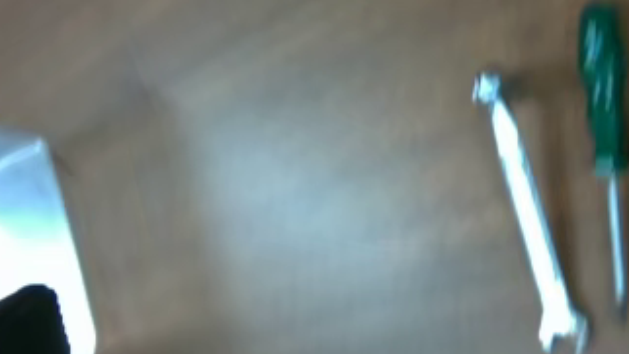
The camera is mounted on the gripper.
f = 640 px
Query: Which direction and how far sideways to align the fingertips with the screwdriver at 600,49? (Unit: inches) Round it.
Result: 4in to the right
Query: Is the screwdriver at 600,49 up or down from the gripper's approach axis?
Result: down
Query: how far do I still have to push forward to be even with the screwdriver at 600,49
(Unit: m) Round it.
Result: 0.18m
